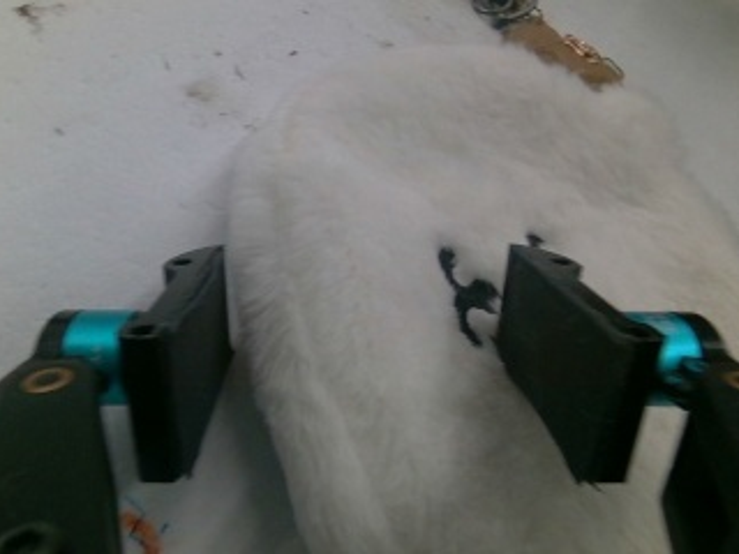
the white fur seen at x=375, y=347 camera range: 0.09 m.
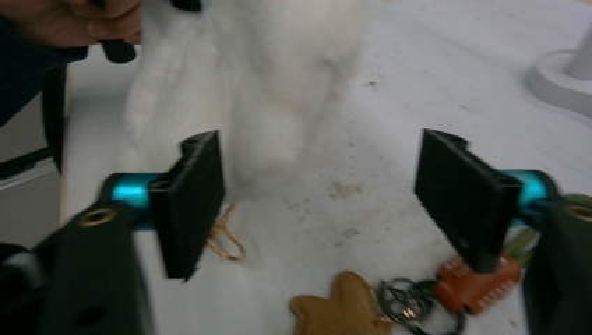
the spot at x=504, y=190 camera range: 0.07 m.
